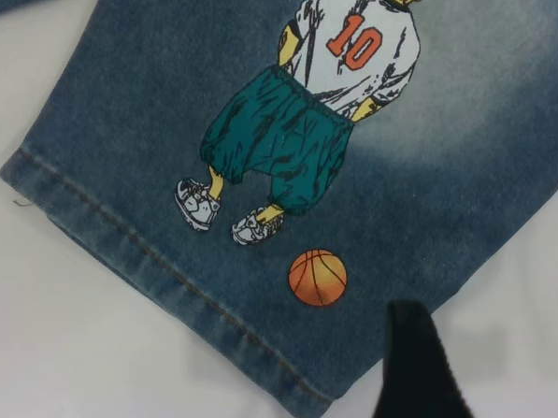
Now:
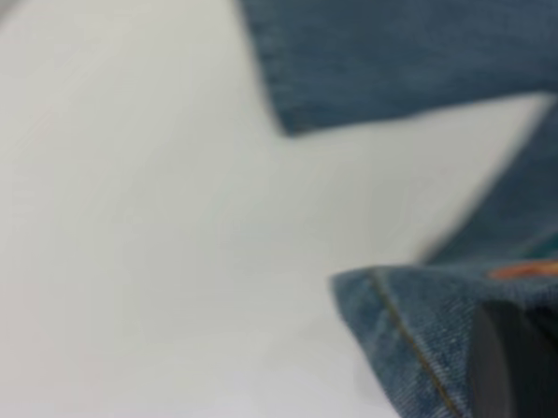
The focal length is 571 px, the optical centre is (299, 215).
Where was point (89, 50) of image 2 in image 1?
out of view
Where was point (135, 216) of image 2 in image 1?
out of view
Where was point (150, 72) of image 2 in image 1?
out of view
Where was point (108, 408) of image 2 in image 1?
out of view
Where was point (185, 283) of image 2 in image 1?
out of view
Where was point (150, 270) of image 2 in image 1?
out of view
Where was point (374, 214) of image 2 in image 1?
out of view
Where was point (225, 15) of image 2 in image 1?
out of view
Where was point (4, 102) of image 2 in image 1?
out of view
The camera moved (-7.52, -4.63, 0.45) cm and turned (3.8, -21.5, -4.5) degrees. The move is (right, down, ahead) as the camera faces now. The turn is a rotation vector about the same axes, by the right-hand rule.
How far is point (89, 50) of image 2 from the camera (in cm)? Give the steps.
Same point in image 1: out of view, so can't triangulate
Depth ≈ 36.8 cm
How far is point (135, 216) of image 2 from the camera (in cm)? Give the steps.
Same point in image 1: out of view, so can't triangulate
Depth ≈ 35.1 cm
